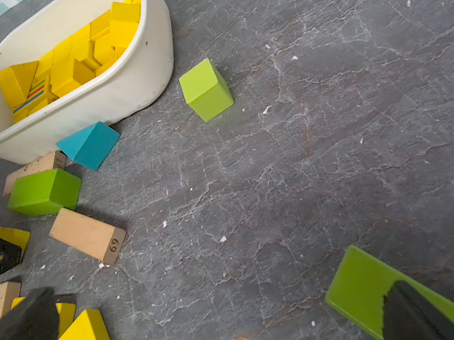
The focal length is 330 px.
Input: Quick check: the green block at (205,91) wider than 2 centimeters? Answer yes or no.
Output: Yes
Input: Measure the straight-line distance from the green block at (205,91) to the small block at (45,192). A rough figure will do.
Output: 17 centimeters
Input: Depth to the white tub at (131,84), please. A rough figure will do.
Output: 29 centimeters
